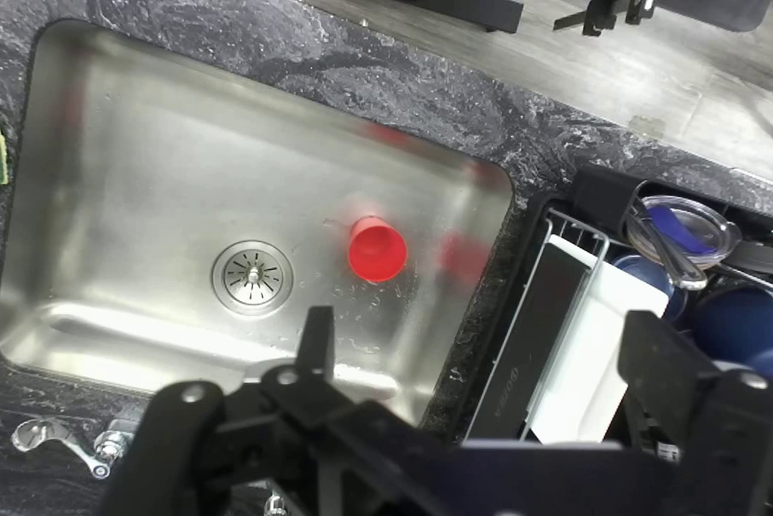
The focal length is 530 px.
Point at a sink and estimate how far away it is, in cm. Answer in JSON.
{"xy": [174, 166], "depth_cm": 68.5}
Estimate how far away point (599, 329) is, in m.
0.474
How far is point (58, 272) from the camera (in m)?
0.712
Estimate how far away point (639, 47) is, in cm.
156.6
